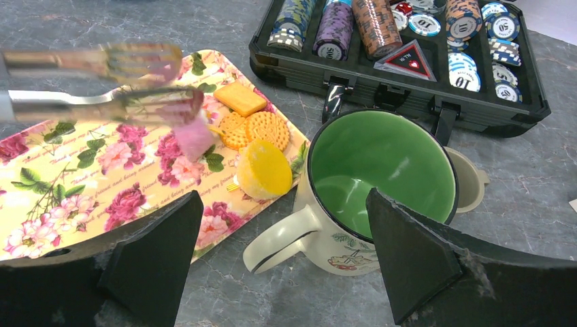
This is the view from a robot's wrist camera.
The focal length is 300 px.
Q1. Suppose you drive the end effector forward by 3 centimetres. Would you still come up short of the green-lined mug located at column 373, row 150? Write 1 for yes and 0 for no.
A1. 1

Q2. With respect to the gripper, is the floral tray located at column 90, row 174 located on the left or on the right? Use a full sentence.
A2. To bring the tool in line with the floral tray located at column 90, row 174, nudge it left.

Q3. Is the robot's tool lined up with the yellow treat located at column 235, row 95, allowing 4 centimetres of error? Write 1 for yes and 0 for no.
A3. 0

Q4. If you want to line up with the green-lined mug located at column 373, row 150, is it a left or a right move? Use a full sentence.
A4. The green-lined mug located at column 373, row 150 lies to the gripper's right.

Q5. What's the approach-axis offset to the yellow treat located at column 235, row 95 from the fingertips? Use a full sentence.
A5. The forward distance from the fingertips along the tool axis to the yellow treat located at column 235, row 95 is 18.6 centimetres.

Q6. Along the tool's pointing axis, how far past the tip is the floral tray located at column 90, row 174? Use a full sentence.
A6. Along the gripper's pointing direction, the floral tray located at column 90, row 174 lies ahead of the fingertips by 9.1 centimetres.

